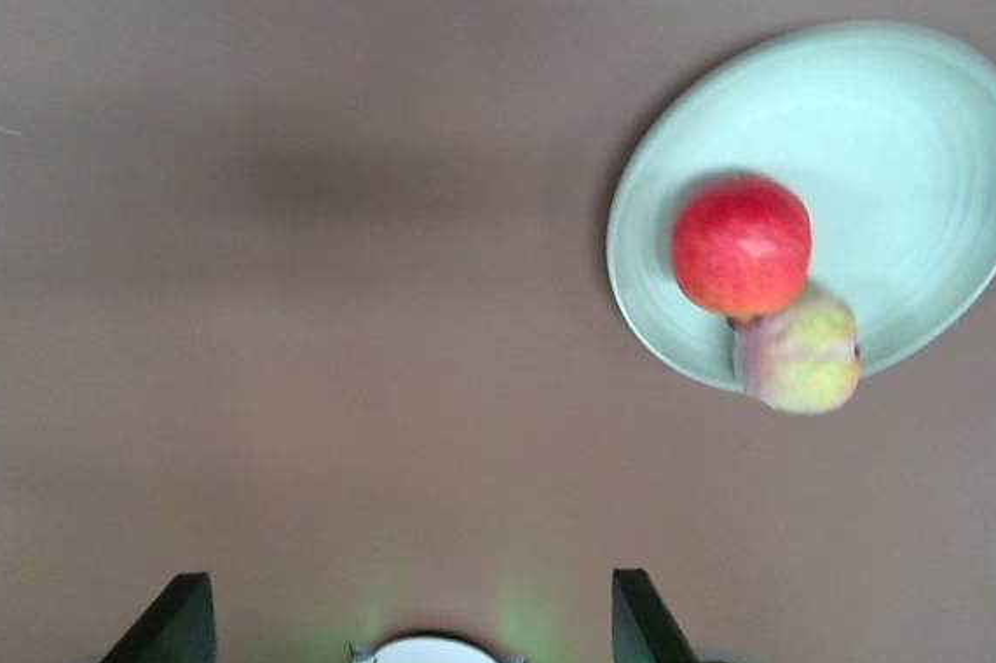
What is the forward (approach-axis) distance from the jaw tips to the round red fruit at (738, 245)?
Around 20.2 centimetres.
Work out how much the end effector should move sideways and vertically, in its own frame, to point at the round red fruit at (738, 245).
16.2 centimetres to the right, 8.5 centimetres up.
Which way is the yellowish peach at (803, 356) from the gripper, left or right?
Right.
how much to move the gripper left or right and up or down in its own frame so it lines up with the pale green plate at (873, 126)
24.1 centimetres to the right, 15.0 centimetres up.
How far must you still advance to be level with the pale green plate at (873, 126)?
Around 22.0 centimetres.
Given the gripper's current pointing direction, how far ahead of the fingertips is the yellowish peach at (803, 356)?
Around 22.1 centimetres.
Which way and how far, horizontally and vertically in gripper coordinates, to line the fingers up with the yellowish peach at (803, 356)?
21.0 centimetres to the right, 2.2 centimetres up.
